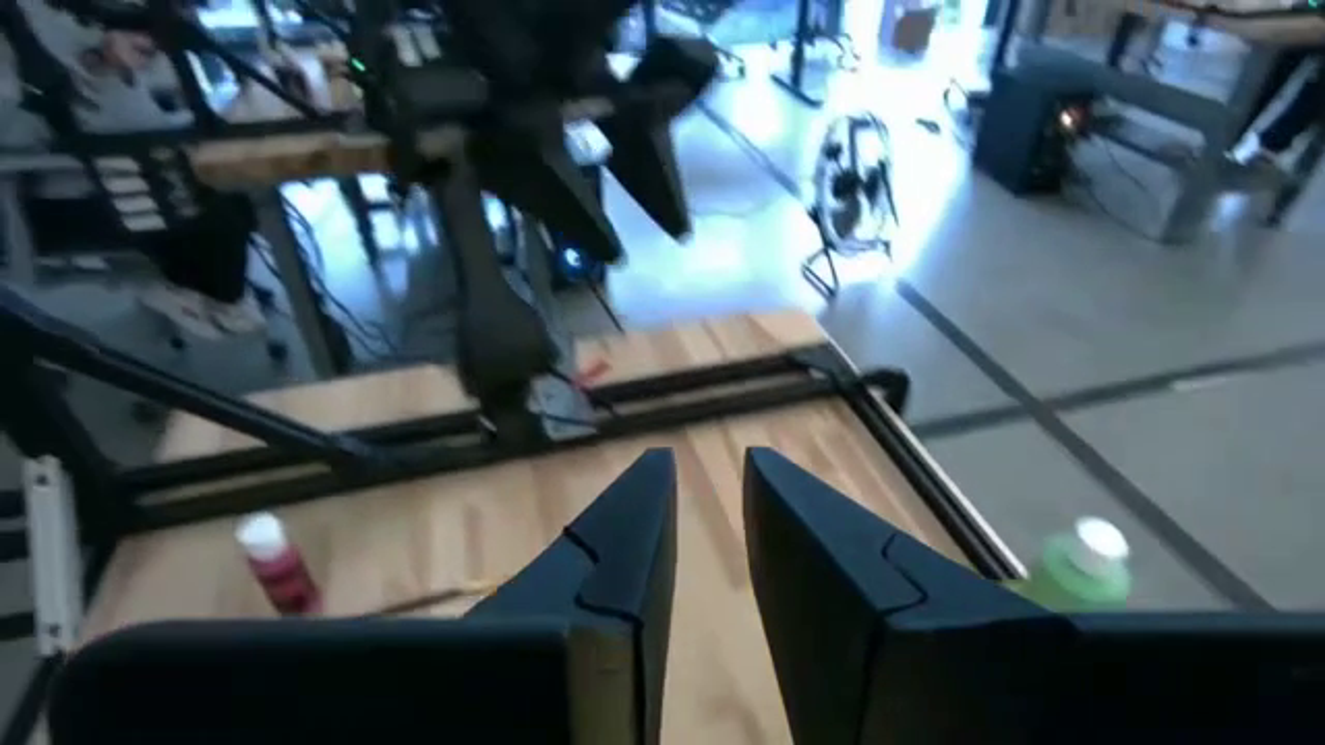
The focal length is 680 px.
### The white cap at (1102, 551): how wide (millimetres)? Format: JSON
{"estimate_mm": 32}

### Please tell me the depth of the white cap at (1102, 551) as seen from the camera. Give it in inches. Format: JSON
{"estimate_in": 15.5}

